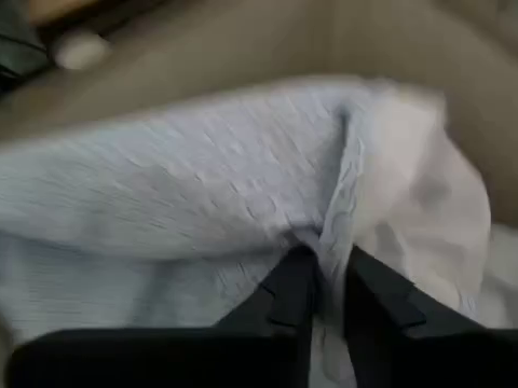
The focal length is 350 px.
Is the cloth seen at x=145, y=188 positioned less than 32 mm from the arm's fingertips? nope
